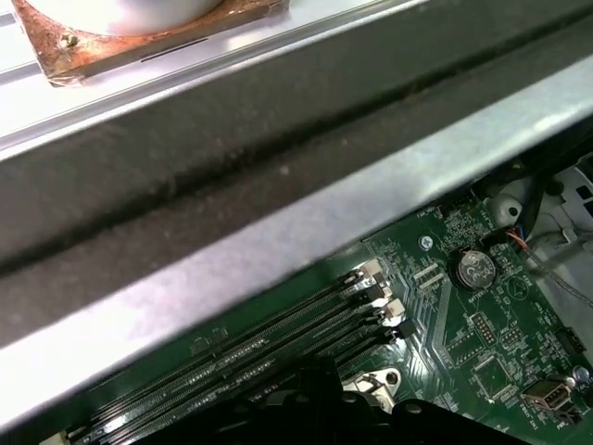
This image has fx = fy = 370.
[request] Depth ordering question: point <452, 311> in front of point <33, 57> relative to the camera? Return a boolean.
[reply] true
[request] Estimate depth: point <160, 90>. Report lengths in millimetres.
[reply] about 222mm
[request] Roughly how far is point <248, 139> from point <140, 19> in the actual scene? Report lengths in millimetres.
[reply] about 230mm
